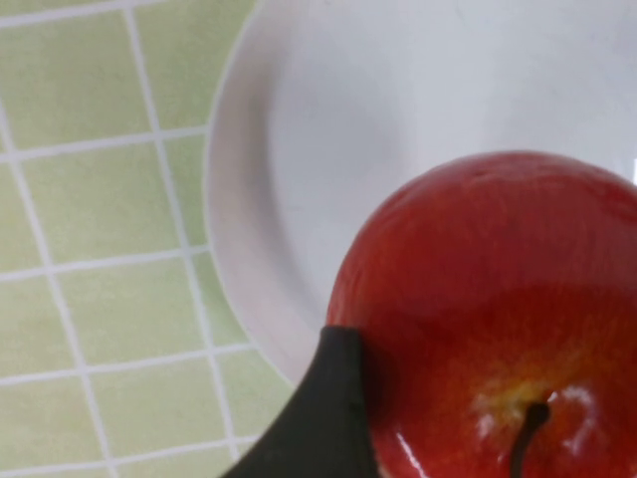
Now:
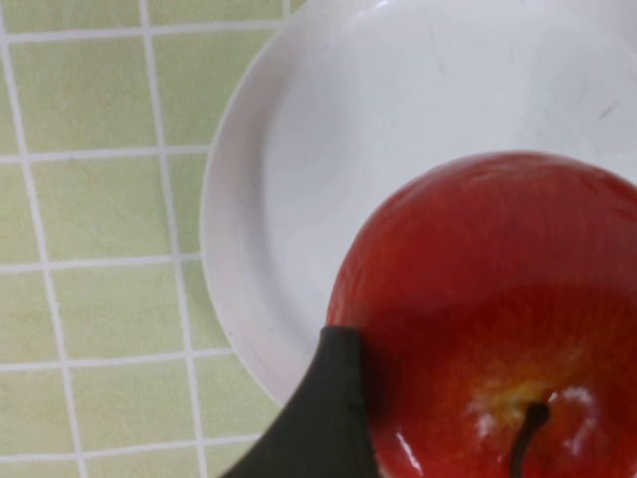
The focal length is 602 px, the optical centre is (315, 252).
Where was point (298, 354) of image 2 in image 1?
hidden
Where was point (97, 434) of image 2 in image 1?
[123, 439]
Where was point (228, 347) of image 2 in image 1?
[248, 342]
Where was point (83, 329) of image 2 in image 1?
[96, 333]
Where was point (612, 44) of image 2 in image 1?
out of view
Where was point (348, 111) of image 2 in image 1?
[359, 71]
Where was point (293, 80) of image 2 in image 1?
[292, 42]
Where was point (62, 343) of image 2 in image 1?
[76, 349]
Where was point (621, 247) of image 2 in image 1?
moved
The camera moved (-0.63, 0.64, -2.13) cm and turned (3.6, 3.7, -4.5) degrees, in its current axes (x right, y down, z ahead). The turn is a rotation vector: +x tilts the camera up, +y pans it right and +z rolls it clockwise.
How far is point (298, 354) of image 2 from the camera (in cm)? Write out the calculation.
Same point in image 1: hidden, so can't triangulate
Depth by eye: about 23.3 cm
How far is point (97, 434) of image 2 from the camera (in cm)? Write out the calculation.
Same point in image 1: (123, 439)
Lens distortion: small
With the camera's turn undone = (123, 439) rotated by (-3.6, -3.7, 4.5) degrees = (58, 468)
Disparity in x = 58 - 97 = -39 px
Pixels from centre = 58 - 315 = -257 px
Depth = (focal length * move right - pixels from centre * move ahead) / disparity = (602 * (-0.63) - (-257) * (-2.13)) / (-39) = (-379.26 - 547.41) / (-39) = -926.67 / (-39) = 23.8 cm
